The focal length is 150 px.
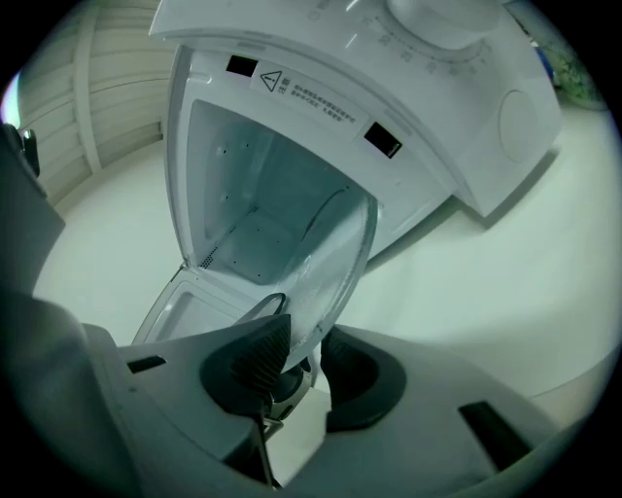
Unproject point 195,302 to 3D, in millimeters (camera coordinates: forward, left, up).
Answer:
(231, 218, -106)

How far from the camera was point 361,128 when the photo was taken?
0.216ft

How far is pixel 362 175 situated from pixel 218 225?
27.4 centimetres

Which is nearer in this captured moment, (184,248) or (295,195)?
(184,248)

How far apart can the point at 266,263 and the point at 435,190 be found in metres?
0.348

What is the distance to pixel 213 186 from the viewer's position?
17.5 cm

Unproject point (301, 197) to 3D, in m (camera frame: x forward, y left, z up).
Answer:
(0.379, 0.022, 0.129)

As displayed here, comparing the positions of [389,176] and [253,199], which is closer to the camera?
[389,176]

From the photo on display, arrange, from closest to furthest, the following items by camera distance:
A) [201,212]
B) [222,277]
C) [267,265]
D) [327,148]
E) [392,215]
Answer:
[327,148], [392,215], [201,212], [222,277], [267,265]

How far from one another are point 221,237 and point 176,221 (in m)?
0.141

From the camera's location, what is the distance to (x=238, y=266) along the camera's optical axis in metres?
0.308

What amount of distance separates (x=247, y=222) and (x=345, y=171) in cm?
35.9

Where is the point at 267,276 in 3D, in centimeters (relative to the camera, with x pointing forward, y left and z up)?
(33.5, 10.0, -7.0)

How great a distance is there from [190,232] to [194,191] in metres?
0.069

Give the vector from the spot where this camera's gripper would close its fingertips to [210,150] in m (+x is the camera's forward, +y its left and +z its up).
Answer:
(0.018, 0.101, 0.157)

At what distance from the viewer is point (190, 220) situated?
0.164 m

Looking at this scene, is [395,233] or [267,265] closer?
[395,233]

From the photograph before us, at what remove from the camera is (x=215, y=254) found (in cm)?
28.8

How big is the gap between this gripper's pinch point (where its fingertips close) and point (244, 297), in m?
0.221

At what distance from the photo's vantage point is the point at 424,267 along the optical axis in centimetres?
10.7

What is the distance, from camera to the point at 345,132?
0.070 metres

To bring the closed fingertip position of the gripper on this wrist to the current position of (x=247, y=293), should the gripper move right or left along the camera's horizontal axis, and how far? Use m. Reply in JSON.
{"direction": "left", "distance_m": 0.124}

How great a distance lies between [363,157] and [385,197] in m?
0.032

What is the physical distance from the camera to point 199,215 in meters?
0.179

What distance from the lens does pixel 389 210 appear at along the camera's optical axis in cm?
9.8

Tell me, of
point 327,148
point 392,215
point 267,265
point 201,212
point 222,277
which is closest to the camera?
point 327,148

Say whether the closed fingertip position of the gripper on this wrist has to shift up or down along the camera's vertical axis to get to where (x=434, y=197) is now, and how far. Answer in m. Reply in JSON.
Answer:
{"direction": "up", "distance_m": 0.086}
